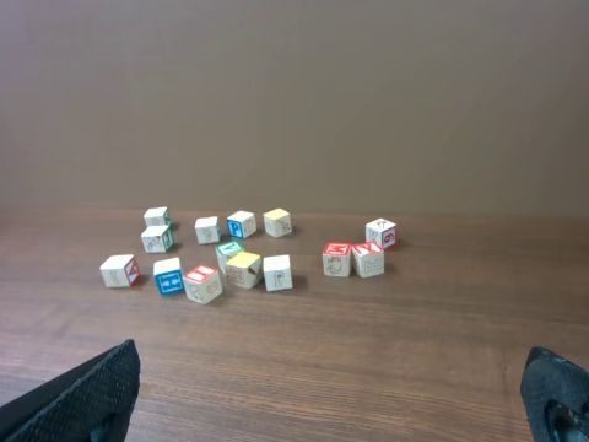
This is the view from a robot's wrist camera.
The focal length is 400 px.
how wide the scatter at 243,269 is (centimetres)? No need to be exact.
approx. 4 cm

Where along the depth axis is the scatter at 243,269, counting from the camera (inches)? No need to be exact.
approx. 18 in

